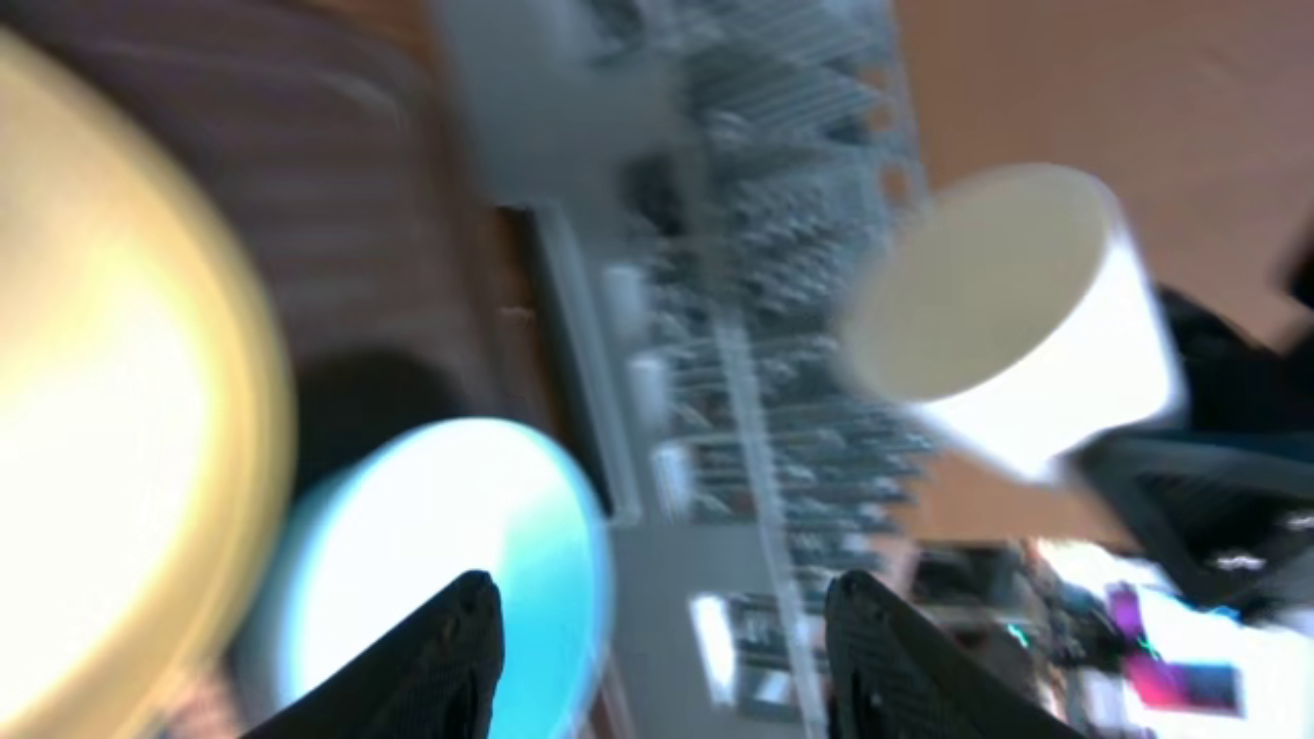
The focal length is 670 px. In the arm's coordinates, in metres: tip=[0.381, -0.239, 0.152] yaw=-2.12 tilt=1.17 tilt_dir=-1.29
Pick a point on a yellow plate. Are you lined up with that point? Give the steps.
Yellow plate: pixel (144, 370)
Spot straight below the gripper: (200, 585)
Error right in the image: about -0.018 m
Error up in the image: about 0.053 m
Image right, in the arm's axes = (cos(yaw), sin(yaw)) = (cos(-2.12), sin(-2.12)) = (-0.522, -0.853)
Image up, in the arm's axes = (-sin(yaw), cos(yaw)) = (0.853, -0.522)
Move = error right * image right + error up * image up = -0.018 * (-0.522, -0.853) + 0.053 * (0.853, -0.522) = (0.055, -0.012) m
New position = tip + move = (0.381, -0.239) + (0.055, -0.012) = (0.436, -0.251) m
Length of the move = sqrt(0.055^2 + (-0.012)^2) = 0.056 m
Lined up (within 0.02 m)? 0.056 >= 0.02, so no
